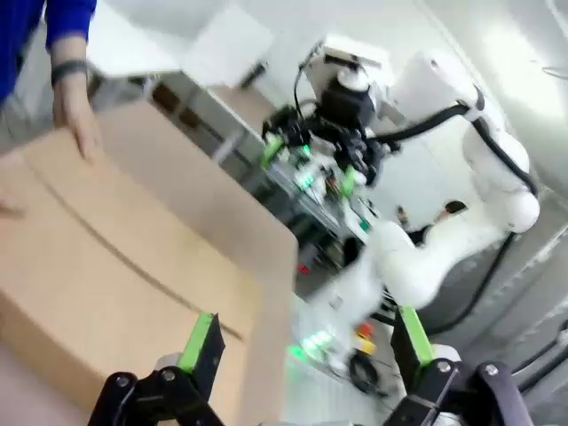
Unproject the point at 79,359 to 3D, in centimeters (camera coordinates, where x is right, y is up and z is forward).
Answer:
(-18.0, -12.8, 23.7)

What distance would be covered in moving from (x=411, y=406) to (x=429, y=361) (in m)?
0.02

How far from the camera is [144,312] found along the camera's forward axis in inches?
13.22

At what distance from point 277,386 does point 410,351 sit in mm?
510

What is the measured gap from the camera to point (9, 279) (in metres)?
0.22

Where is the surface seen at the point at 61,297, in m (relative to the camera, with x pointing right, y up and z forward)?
(-0.214, -0.077, 0.265)

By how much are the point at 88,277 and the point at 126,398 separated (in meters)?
0.28

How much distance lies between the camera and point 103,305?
299 millimetres

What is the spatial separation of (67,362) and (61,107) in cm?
40.7

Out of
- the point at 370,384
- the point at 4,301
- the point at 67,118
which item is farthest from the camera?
the point at 370,384

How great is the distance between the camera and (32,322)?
0.22 m

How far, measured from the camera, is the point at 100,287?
0.31 meters

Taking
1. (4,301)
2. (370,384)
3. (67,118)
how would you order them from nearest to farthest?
1. (4,301)
2. (67,118)
3. (370,384)

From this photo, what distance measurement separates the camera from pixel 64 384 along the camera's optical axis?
254mm

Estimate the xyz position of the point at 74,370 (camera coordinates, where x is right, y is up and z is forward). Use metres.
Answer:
(-0.195, -0.145, 0.243)

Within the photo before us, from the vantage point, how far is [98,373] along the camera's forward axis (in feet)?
0.79

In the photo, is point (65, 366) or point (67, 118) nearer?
point (65, 366)

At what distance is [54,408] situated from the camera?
0.788 ft

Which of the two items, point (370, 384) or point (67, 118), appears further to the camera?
point (370, 384)

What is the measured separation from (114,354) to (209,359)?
0.21 meters

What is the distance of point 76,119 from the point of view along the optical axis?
0.43 meters

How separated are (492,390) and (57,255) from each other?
37.7 cm
